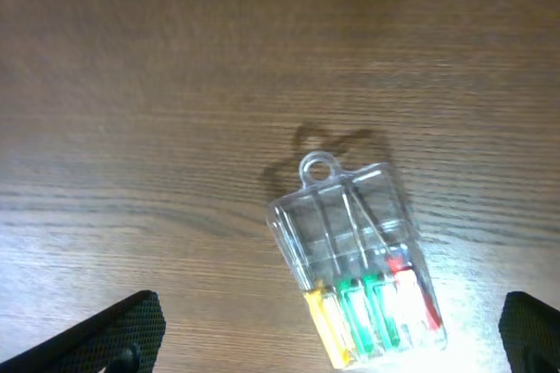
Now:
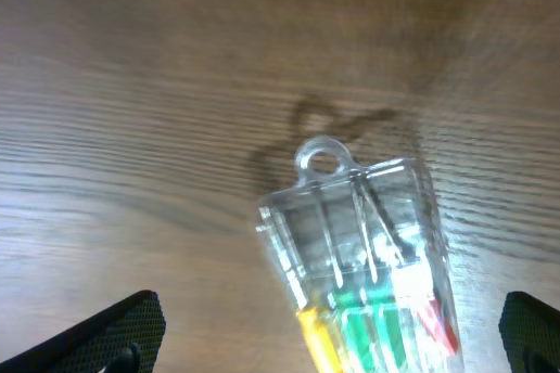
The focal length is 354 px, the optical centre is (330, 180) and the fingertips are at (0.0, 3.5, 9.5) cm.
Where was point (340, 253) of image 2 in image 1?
[338, 246]
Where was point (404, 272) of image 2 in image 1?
[389, 258]
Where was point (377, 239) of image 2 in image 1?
[365, 232]
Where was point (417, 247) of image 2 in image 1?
[398, 237]
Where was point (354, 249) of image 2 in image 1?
[348, 242]
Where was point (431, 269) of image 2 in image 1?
[411, 255]
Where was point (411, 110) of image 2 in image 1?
[382, 128]
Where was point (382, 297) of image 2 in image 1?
[373, 279]
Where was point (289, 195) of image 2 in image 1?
[294, 199]
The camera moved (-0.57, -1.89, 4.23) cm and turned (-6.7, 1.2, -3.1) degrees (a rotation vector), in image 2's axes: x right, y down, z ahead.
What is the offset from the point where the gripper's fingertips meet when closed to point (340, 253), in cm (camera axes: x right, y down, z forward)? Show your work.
Match in image 1: (338, 246)
Lens distortion: small
With the camera's turn undone = (338, 246) rotated by (6.7, -1.2, 3.1) degrees = (328, 204)
Shift in y = 204 - 253 = -49 px
Pixels from centre = 204 - 180 = 24 px
Depth = (focal length · move down - pixels from centre · move ahead) / shift = (354 · (-1.89) - 24 · 4.23) / (-49) = (-669.06 - 101.52) / (-49) = -770.58 / (-49) = 15.7 cm
Right of the camera = (x - centre x) · depth / focal length = (340 - 330) · 15.7 / 354 = 0.4 cm
Down from the camera = (y - centre y) · depth / focal length = (253 - 180) · 15.7 / 354 = 3.2 cm
From the fingertips = (right, down, depth) - fingertips = (0.4, 3.2, 15.7) - (0.0, 3.5, 9.5) = (0.4, -0.3, 6.2) cm
If I closed now, would that point be between the fingertips? no
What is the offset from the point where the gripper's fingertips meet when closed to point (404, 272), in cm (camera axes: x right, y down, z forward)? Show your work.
Match in image 1: (389, 258)
Lens distortion: small
With the camera's turn undone = (389, 258) rotated by (6.7, -1.2, 3.1) degrees = (377, 218)
Shift in y = 218 - 272 = -54 px
Pixels from centre = 218 - 180 = 38 px
Depth = (focal length · move down - pixels from centre · move ahead) / shift = (354 · (-1.89) - 38 · 4.23) / (-54) = (-669.06 - 160.74) / (-54) = -829.8 / (-54) = 15.4 cm
Right of the camera = (x - centre x) · depth / focal length = (404 - 330) · 15.4 / 354 = 3.2 cm
Down from the camera = (y - centre y) · depth / focal length = (272 - 180) · 15.4 / 354 = 4.0 cm
From the fingertips = (right, down, depth) - fingertips = (3.2, 4.0, 15.4) - (0.0, 3.5, 9.5) = (3.2, 0.5, 5.9) cm
If I closed now, would that point be between the fingertips? no
